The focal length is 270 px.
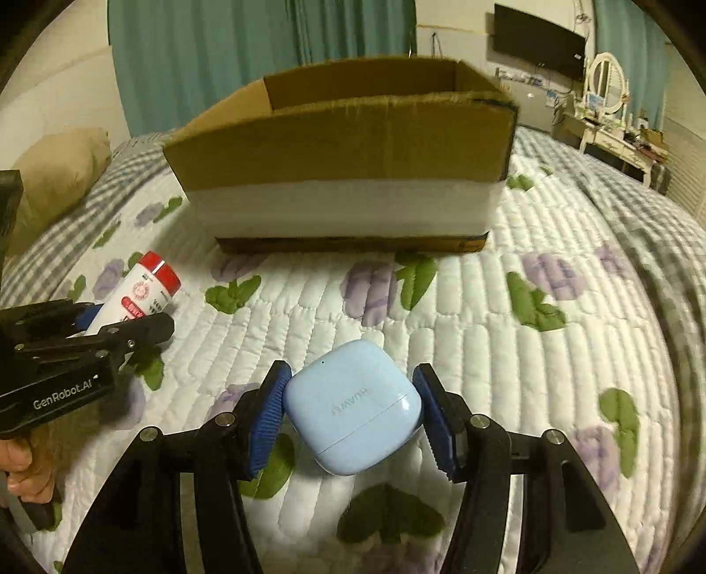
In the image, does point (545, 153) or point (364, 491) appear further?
point (545, 153)

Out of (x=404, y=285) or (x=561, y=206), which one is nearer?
(x=404, y=285)

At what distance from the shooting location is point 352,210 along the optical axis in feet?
0.516

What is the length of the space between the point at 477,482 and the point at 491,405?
66mm

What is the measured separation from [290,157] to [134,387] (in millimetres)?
177

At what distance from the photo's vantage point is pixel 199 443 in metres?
0.061

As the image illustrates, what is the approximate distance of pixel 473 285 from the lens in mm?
151

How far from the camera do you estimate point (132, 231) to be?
22.7 cm

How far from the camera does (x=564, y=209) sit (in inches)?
7.17

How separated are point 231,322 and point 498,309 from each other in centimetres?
16.5

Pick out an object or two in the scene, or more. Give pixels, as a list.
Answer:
- tan pillow (58,177)

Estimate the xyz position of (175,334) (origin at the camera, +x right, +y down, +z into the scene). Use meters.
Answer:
(-0.125, 0.027, 0.163)

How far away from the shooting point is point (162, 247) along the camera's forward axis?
8.37 inches

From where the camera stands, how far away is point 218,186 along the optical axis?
0.151 metres

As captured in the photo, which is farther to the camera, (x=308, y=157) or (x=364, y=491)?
(x=308, y=157)

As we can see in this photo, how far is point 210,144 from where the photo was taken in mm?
124

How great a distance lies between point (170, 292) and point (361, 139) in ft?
0.485

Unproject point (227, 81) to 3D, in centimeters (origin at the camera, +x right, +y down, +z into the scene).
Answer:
(-66.6, -114.9, 100.0)
